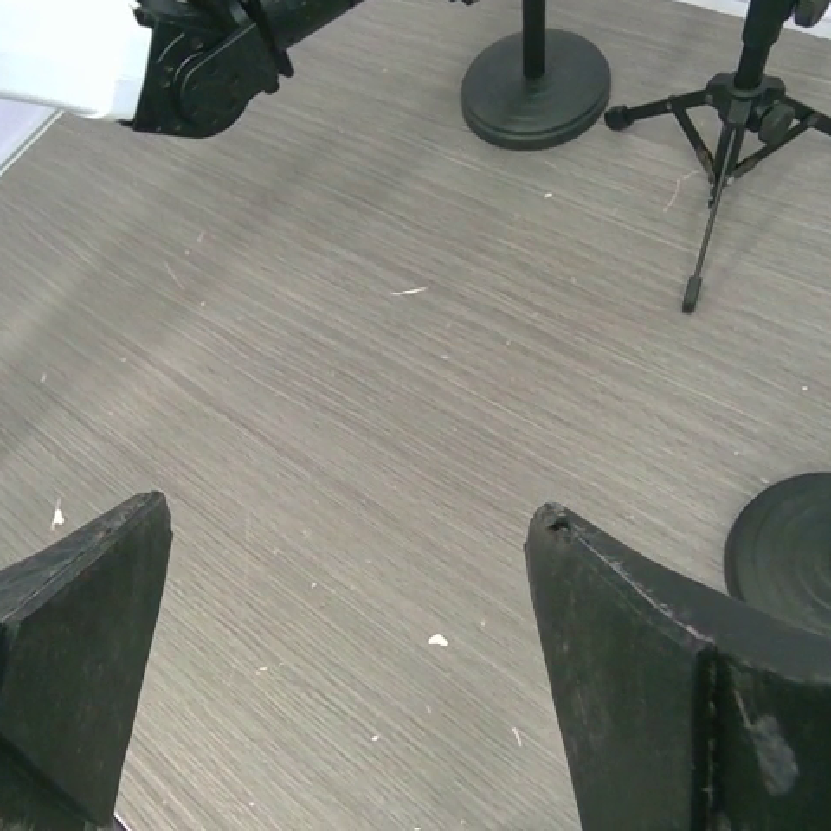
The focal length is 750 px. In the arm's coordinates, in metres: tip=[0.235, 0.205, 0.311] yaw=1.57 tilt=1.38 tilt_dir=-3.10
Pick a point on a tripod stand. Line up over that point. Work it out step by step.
Tripod stand: pixel (748, 96)
Where the gripper would land: (483, 712)
Gap right in the picture ≈ 0.185 m
Gap up in the picture ≈ 0.307 m
Picture right, in the arm's axes = (cos(yaw), sin(yaw)) = (cos(1.57), sin(1.57)) = (0.001, 1.000)
Picture up, in the arm's axes = (-sin(yaw), cos(yaw)) = (-1.000, 0.001)
Move = gap right · picture right + gap up · picture up = 0.185 · (0.001, 1.000) + 0.307 · (-1.000, 0.001) = (-0.307, 0.185) m
Target = tip + move = (0.235, 0.205) + (-0.307, 0.185) = (-0.072, 0.390) m
Length of the move = √((-0.307)² + 0.185²) = 0.358 m
Lined up already (within 0.02 m)? 0.358 ≥ 0.02, so no
